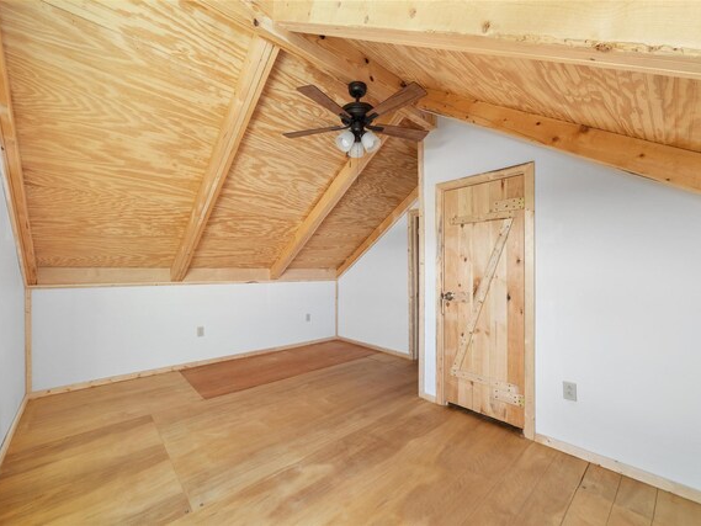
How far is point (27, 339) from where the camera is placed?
112 inches

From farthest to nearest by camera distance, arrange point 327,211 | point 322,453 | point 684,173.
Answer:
point 327,211 > point 322,453 > point 684,173

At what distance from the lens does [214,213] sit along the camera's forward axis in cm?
304

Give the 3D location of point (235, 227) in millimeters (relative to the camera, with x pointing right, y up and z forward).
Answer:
(-1219, 380, 3361)

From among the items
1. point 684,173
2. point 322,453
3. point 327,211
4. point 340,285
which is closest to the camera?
point 684,173

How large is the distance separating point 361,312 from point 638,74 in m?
4.11

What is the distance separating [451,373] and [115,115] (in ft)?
10.2

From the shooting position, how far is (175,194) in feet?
8.84

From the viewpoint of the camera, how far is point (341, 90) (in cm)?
239

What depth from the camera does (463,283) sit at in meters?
2.67

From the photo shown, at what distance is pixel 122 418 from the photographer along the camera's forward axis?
2.52 meters

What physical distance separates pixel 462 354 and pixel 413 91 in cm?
203

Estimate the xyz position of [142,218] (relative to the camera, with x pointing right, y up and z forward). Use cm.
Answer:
(-186, 40, 282)

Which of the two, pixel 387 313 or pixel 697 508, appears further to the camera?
pixel 387 313

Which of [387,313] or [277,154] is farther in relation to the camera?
[387,313]

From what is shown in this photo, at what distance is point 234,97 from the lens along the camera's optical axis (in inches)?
83.5

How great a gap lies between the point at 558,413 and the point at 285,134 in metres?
2.62

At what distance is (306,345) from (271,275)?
1.22 m

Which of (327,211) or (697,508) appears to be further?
(327,211)

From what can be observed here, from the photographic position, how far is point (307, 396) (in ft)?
9.75

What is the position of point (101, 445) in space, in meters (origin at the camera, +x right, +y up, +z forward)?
(-1.69, -1.24, 2.14)

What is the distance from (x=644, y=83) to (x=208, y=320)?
4.24 m

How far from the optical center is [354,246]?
485cm
